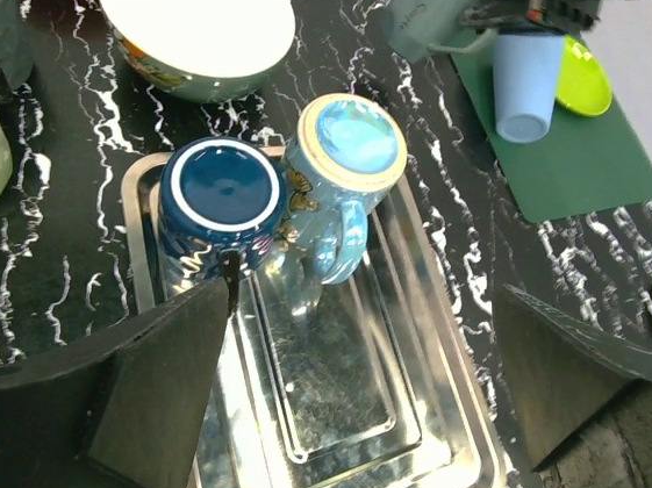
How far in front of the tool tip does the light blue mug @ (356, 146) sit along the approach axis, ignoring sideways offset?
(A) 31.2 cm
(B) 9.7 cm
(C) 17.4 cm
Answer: (C)
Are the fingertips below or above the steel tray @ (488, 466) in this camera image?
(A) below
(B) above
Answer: (B)
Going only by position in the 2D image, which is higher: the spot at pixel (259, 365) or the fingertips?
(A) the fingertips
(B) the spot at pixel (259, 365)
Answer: (A)
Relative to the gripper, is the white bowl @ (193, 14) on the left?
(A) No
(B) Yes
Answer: (B)
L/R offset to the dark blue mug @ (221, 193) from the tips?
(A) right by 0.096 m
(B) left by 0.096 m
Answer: (B)
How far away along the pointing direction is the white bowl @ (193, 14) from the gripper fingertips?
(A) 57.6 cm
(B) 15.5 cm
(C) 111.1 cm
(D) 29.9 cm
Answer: (D)
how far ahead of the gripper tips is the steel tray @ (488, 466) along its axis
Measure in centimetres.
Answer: 1.8 cm.
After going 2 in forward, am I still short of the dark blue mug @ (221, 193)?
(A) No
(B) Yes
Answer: (B)
